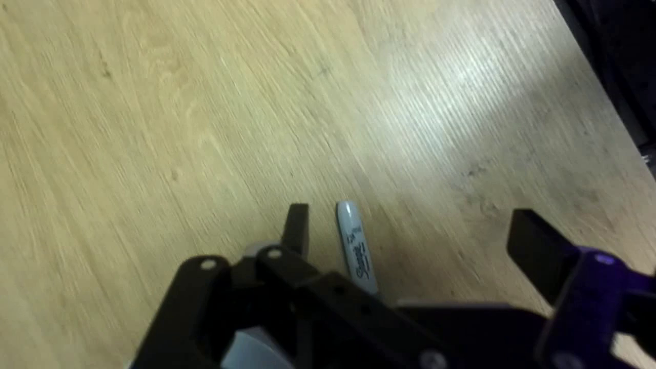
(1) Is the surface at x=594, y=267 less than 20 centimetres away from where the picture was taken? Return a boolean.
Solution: true
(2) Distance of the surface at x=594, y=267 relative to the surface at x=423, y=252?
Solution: Just about 23.0 centimetres.
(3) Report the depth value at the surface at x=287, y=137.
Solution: Looks like 35.2 centimetres.
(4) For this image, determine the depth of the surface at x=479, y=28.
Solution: Around 32.9 centimetres.
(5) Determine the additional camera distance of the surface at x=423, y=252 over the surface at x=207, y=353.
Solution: By about 25.3 centimetres.
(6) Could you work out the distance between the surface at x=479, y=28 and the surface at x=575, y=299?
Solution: Just about 29.9 centimetres.
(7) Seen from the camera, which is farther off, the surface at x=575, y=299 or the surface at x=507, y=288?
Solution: The surface at x=507, y=288 is farther.
